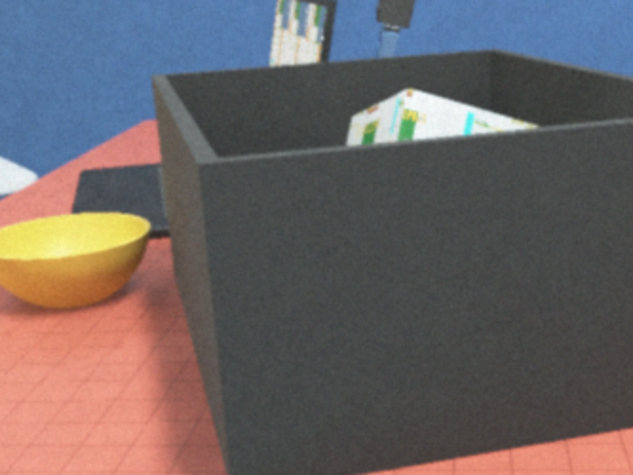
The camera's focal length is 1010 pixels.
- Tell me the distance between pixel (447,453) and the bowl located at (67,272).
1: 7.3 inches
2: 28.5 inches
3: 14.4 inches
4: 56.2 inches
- 3
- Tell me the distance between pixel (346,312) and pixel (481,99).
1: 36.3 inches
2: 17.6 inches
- 2
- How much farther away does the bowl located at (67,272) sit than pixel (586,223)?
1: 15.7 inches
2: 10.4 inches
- 2
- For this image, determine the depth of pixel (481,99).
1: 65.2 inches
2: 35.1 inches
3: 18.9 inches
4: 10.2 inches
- 2
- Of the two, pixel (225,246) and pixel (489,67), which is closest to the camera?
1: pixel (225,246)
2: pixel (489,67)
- 1
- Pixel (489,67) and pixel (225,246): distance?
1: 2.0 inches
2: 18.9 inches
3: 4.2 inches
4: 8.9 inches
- 2
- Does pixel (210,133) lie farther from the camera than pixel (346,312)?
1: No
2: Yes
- 2
